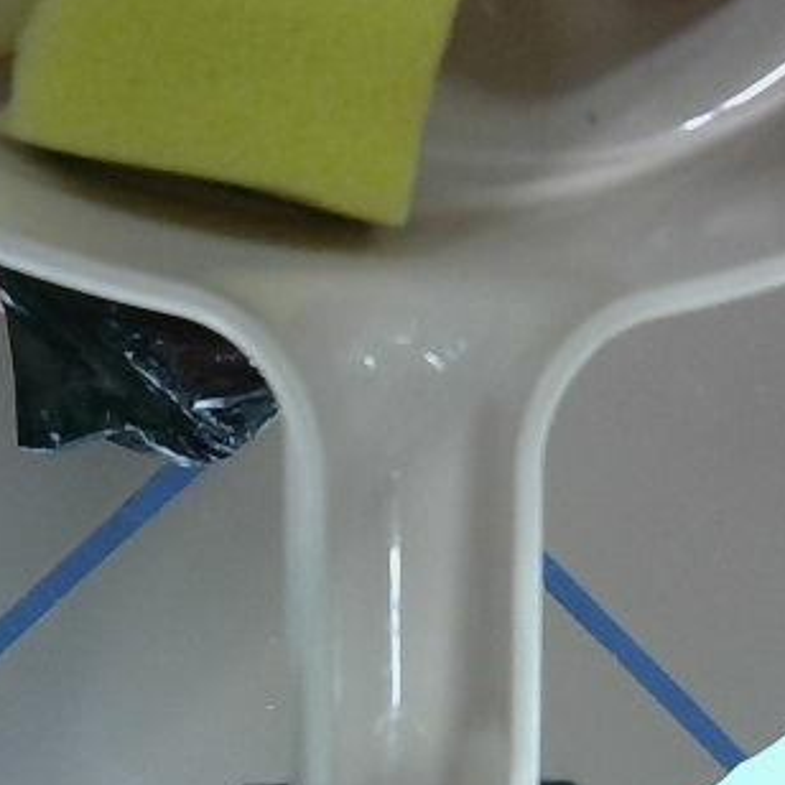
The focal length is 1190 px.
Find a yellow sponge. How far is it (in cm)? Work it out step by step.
Pixel: (263, 72)
Edges: (38, 2), (429, 91)
Size in the image = sqrt((429 - 38)^2 + (91 - 2)^2) = 401 px
Physical size ≈ 5.4 cm
Depth = focal length * physical size / size in the image = 1190 * 5.4 / 401 = 16.0 cm
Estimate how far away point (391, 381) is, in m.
0.154
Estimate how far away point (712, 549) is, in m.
0.424
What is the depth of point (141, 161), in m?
0.167
